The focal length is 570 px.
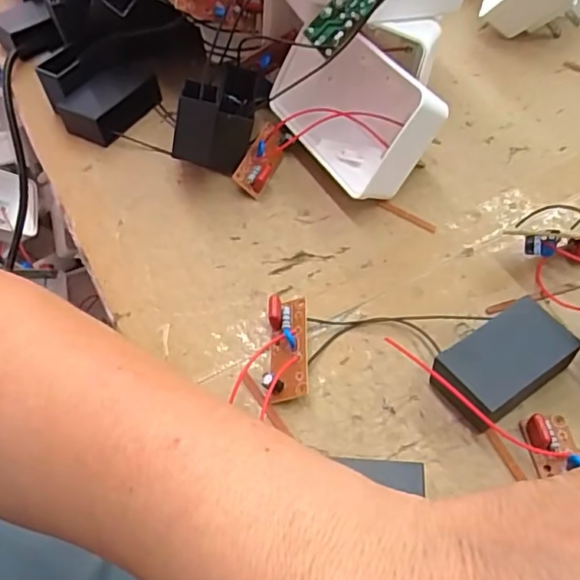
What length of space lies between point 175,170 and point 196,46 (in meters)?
0.09

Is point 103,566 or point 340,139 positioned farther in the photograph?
point 103,566

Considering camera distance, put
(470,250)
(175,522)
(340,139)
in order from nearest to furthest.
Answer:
1. (175,522)
2. (470,250)
3. (340,139)

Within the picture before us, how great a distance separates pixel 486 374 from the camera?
20.0cm

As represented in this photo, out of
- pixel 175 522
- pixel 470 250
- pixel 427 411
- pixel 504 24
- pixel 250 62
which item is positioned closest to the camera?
pixel 175 522

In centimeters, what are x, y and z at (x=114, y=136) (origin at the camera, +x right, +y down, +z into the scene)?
(-9.3, -8.2, 31.3)

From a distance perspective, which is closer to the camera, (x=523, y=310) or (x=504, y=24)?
(x=523, y=310)

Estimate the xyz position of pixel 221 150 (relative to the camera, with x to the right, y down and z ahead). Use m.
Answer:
(-0.034, -0.070, 0.290)

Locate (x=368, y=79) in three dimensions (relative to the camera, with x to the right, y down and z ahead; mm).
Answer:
(41, -108, 296)

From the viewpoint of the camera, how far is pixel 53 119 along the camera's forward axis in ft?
1.13

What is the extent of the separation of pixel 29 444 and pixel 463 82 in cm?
29.7

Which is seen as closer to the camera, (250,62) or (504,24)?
(250,62)

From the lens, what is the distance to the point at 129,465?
0.478 feet

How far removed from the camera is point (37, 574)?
347 millimetres

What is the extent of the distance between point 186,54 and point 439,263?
0.657 ft

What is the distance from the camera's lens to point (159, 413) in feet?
0.51

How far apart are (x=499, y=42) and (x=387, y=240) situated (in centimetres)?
18.8

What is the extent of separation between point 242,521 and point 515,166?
236mm

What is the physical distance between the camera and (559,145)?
29.7cm

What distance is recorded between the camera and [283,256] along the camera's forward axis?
0.26 m

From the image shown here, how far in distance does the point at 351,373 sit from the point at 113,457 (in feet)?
0.34

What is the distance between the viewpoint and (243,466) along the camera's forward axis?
141mm

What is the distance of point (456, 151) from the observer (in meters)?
0.30
